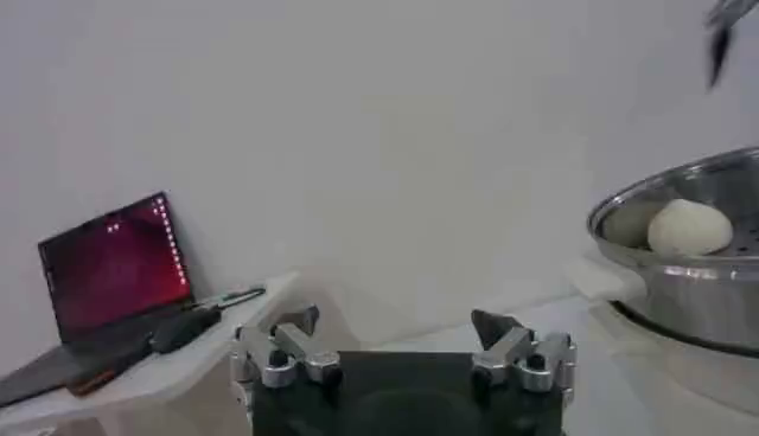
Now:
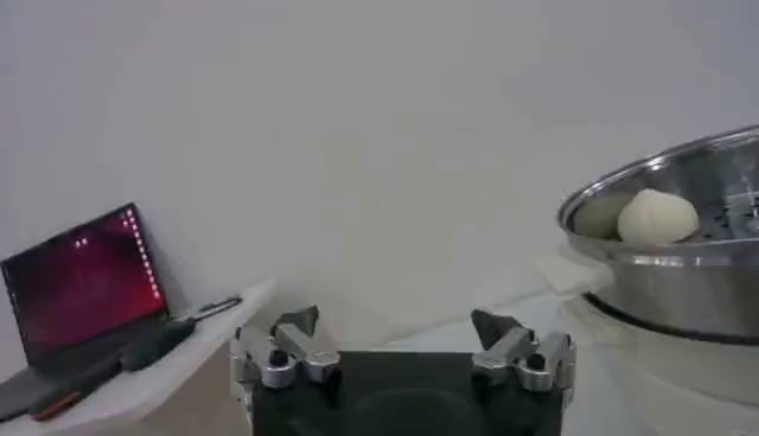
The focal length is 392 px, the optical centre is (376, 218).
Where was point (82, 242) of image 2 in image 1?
[114, 228]
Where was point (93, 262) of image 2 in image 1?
[123, 247]
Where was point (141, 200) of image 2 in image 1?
[170, 189]
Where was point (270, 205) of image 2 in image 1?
[296, 199]
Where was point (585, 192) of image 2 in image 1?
[615, 199]
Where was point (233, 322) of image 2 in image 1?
[256, 312]
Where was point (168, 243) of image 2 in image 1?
[196, 232]
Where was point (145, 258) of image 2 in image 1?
[173, 246]
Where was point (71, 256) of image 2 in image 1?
[103, 241]
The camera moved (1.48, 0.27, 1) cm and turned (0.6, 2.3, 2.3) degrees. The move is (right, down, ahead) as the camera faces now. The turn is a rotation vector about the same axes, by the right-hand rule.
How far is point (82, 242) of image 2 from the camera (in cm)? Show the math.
Same point in image 1: (114, 228)
Lens distortion: small
Without the rotation = (114, 228) rotated by (-0.6, -2.3, -2.3) degrees = (91, 244)
Shift in x = 91 − 82 = 9 px, too small to triangulate
Depth by eye ≈ 88.0 cm
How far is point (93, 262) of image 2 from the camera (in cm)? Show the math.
Same point in image 1: (123, 247)
Lens distortion: small
Without the rotation = (123, 247) rotated by (-0.6, -2.3, -2.3) degrees = (101, 263)
Shift in x = 101 − 93 = 8 px, too small to triangulate
Depth by eye ≈ 87.4 cm
